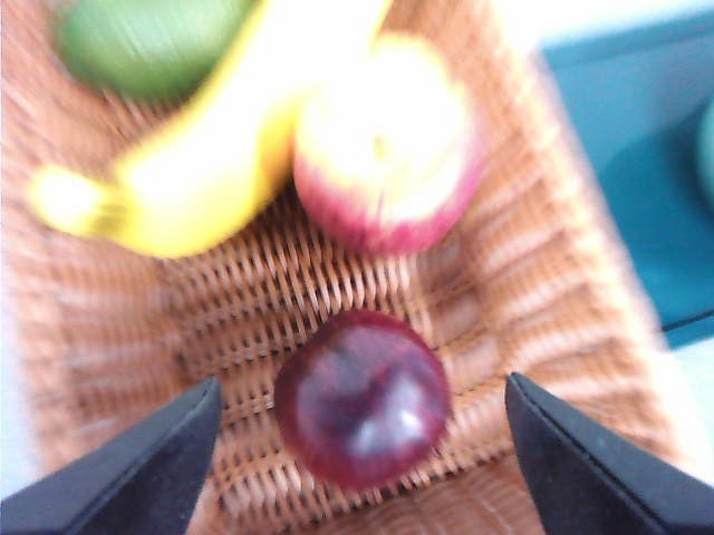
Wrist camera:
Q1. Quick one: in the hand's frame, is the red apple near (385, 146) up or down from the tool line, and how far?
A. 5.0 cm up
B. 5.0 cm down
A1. A. 5.0 cm up

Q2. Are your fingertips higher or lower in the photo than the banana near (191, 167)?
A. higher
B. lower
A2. B. lower

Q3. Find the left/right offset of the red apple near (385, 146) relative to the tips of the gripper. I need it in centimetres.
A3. 0.6 cm right

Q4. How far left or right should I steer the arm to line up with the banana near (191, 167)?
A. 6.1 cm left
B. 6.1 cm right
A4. A. 6.1 cm left

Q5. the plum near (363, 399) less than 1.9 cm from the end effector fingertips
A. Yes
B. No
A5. B. No

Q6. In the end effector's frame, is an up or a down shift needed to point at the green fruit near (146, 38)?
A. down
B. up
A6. B. up

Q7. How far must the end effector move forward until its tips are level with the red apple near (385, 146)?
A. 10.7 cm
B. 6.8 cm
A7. B. 6.8 cm

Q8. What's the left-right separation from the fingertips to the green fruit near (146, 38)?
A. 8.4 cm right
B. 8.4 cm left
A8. B. 8.4 cm left

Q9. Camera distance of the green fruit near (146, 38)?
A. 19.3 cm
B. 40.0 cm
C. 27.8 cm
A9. A. 19.3 cm

